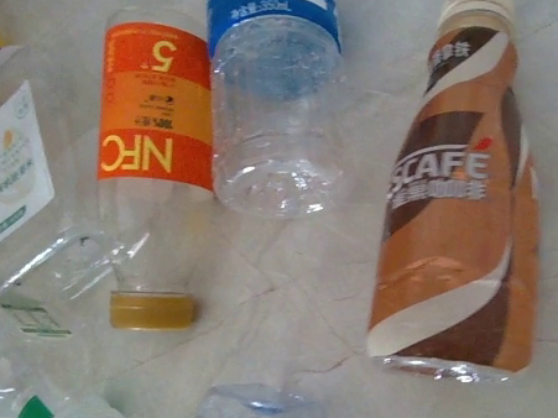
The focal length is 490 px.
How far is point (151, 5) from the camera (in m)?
0.328
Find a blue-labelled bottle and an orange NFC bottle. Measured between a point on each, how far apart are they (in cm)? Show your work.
Blue-labelled bottle: at (271, 99), depth ≈ 22.6 cm
Orange NFC bottle: at (150, 155), depth ≈ 23.0 cm
Gap in the image plane ≈ 6.3 cm
Depth gap = 23.0 - 22.6 = 0.4 cm
Straight-line distance = sqrt(gap in the image plane^2 + depth gap^2) = sqrt(6.3^2 + 0.4^2) = 6.3 cm
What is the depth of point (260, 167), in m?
0.217
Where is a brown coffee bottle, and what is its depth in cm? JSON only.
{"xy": [459, 210], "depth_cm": 15.9}
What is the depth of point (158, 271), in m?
0.253
